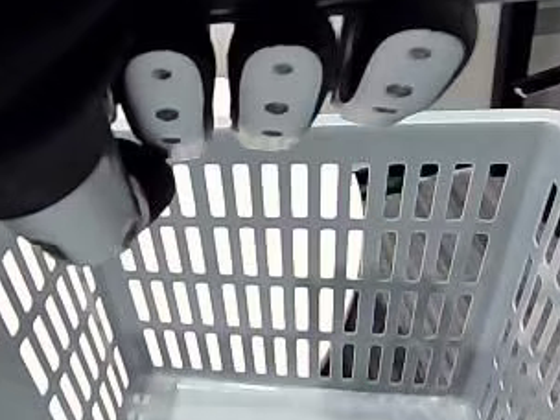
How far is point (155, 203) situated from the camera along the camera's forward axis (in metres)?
0.102

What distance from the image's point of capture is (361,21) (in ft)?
0.261

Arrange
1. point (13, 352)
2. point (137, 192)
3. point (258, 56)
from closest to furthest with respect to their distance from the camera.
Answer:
point (258, 56) < point (137, 192) < point (13, 352)

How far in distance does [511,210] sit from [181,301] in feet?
0.613

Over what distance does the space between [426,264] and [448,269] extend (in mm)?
17

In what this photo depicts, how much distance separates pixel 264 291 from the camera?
32.0 centimetres

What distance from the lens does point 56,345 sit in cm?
26.4

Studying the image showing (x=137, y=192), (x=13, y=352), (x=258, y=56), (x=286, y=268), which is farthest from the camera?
(x=286, y=268)

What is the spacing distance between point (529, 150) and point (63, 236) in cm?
22.2

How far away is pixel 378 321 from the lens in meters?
0.349

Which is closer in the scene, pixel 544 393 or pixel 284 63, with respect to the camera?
pixel 284 63

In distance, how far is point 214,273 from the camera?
0.313 metres

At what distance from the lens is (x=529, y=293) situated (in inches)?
10.71

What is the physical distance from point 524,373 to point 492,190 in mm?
82

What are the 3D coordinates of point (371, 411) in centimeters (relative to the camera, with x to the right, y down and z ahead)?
(5.0, 11.5, 34.9)

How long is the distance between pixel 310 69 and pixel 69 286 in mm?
240

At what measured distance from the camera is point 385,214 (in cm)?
29.3

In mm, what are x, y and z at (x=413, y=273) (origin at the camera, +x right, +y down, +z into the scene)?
(66, 32, 311)

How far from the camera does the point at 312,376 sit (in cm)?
35.2

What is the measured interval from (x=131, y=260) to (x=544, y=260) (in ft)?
0.651

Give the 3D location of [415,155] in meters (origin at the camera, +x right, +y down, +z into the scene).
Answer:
(0.059, -0.025, 0.266)

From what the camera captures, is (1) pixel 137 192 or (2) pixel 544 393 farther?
(2) pixel 544 393

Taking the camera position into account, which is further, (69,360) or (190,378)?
(190,378)
